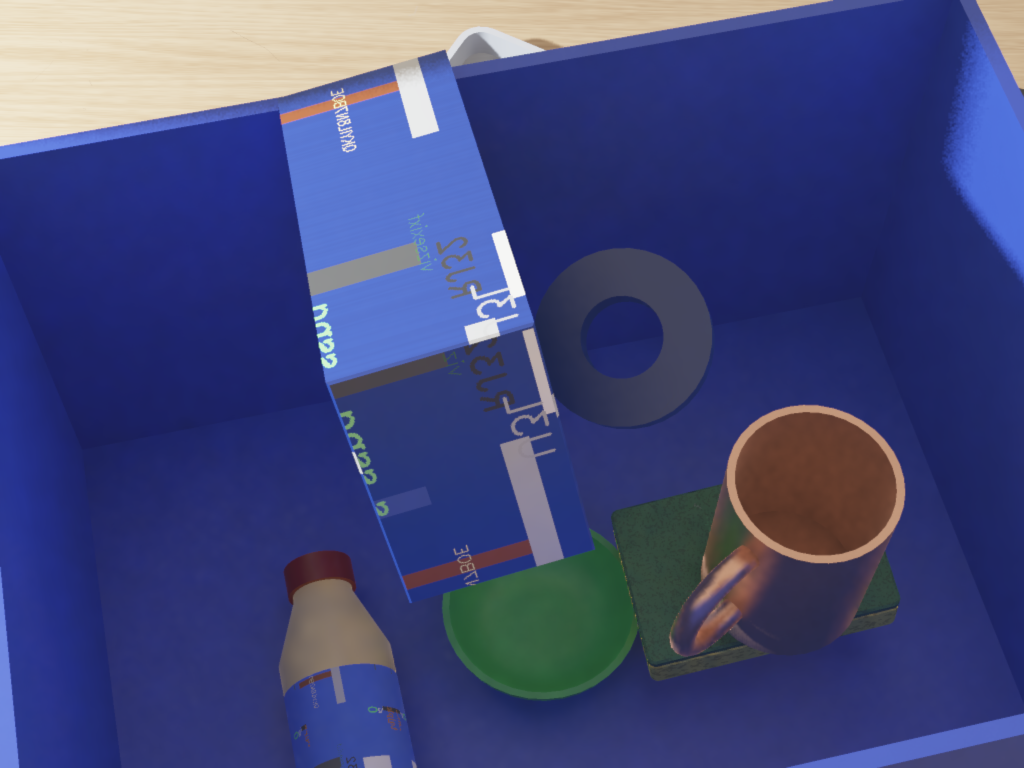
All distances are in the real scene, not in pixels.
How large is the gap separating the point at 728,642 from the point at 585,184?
0.659ft

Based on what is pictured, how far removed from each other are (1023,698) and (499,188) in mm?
319

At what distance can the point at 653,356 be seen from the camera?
34.30 inches

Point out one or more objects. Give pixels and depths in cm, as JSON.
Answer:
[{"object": "box", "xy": [428, 330], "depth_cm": 55.3}, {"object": "bottle", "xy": [339, 673], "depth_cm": 73.4}]

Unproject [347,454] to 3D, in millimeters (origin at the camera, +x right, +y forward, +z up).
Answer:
(-78, 843, -33)

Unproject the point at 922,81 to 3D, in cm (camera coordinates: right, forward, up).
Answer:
(17.2, 74.9, 12.7)

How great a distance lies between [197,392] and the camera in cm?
82.4

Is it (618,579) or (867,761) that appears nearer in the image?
(867,761)

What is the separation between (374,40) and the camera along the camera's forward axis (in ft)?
3.21

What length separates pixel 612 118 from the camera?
2.369 feet

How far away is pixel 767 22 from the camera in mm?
695

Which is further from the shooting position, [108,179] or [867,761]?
[108,179]

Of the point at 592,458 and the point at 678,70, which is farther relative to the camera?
the point at 592,458

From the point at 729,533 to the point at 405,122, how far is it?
0.635ft

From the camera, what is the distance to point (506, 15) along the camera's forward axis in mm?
989

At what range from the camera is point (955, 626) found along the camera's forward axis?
799mm

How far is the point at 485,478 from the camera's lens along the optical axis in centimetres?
58.1

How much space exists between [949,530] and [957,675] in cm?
7.1
